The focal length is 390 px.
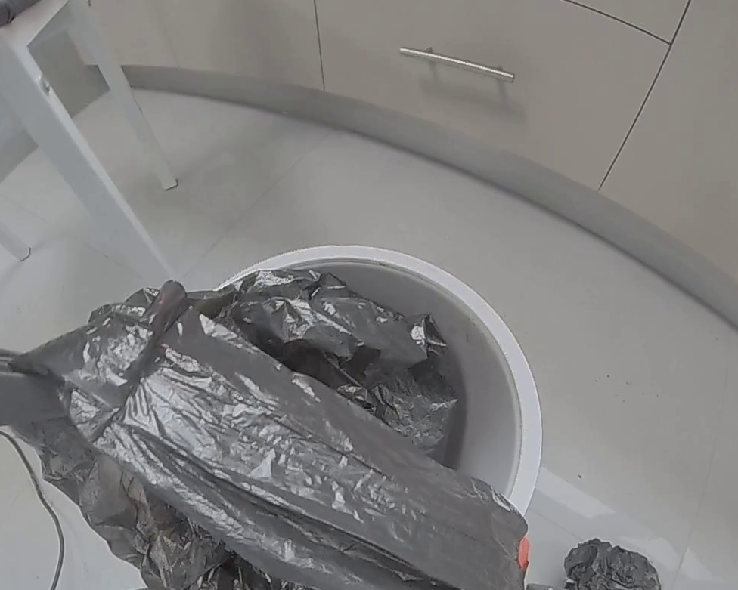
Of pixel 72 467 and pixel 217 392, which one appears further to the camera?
pixel 72 467

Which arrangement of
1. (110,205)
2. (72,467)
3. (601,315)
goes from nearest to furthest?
(72,467) < (110,205) < (601,315)

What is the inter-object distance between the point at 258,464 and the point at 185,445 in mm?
23

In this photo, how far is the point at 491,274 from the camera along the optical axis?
0.574 metres

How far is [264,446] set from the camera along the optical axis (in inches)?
4.38

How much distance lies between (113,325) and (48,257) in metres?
0.726

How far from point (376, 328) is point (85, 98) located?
123.1cm

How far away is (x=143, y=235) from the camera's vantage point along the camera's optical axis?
344mm

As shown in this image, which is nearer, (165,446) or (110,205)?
(165,446)

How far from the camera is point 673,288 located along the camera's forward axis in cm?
57.7

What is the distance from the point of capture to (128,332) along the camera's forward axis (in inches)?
4.68

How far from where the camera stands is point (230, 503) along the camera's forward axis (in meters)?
0.099

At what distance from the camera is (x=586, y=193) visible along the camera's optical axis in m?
0.583

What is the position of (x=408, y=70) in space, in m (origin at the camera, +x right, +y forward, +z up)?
(0.060, 0.552, 0.325)

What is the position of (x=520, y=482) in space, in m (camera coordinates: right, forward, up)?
(0.082, 0.183, -0.094)

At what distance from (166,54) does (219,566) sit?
963 mm

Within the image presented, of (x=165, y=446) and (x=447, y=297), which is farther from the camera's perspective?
(x=447, y=297)

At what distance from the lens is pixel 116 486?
0.154 m

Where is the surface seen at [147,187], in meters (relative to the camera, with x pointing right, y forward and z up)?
(-0.423, 0.709, 0.229)

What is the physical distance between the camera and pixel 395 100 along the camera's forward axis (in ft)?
1.977

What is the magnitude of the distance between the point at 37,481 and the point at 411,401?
0.523 meters

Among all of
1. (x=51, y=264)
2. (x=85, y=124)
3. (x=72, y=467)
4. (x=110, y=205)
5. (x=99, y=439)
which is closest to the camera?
(x=99, y=439)

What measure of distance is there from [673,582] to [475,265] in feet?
1.652
